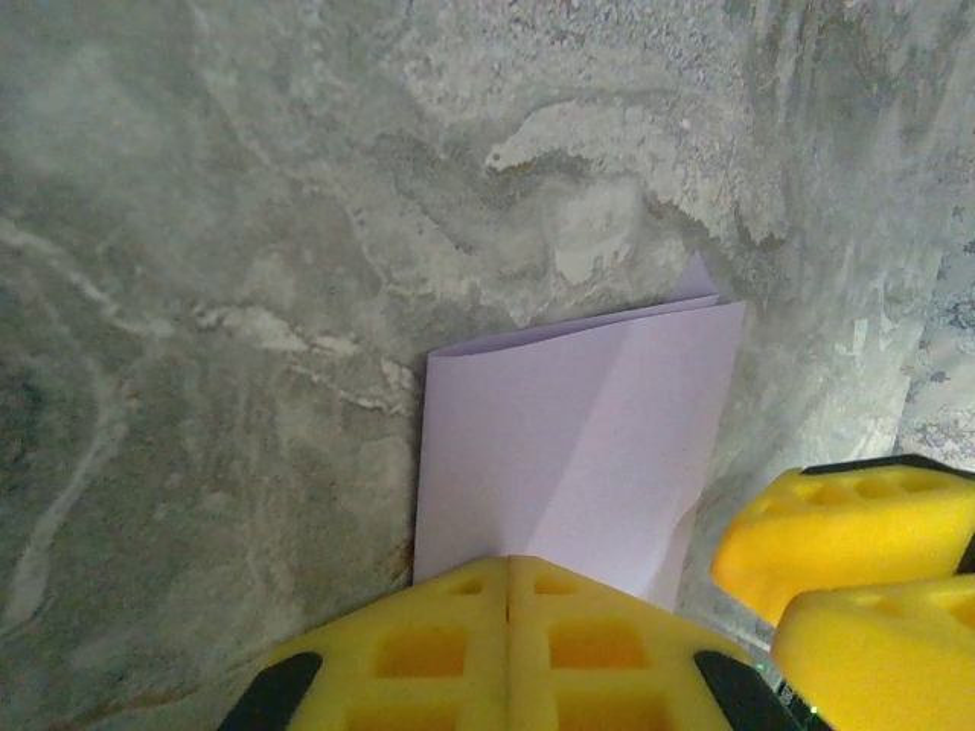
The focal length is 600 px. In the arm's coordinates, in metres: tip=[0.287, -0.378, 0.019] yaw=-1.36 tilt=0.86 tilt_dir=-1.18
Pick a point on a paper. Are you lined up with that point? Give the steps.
Paper: pixel (570, 433)
Going straight down, the gripper lands at: (489, 583)
Offset right in the image ≈ 0.019 m
Offset up in the image ≈ 0.021 m
Image right, in the arm's axes = (cos(yaw), sin(yaw)) = (cos(-1.36), sin(-1.36)) = (0.209, -0.978)
Image up, in the arm's axes = (-sin(yaw), cos(yaw)) = (0.978, 0.209)
Move = offset right × image right + offset up × image up = 0.019 × (0.209, -0.978) + 0.021 × (0.978, 0.209) = (0.025, -0.014) m
Target = tip + move = (0.287, -0.378) + (0.025, -0.014) = (0.312, -0.392) m
Length of the move = √(0.025² + (-0.014)²) = 0.029 m
Lined up (within 0.02 m)? 0.029 ≥ 0.02, so no
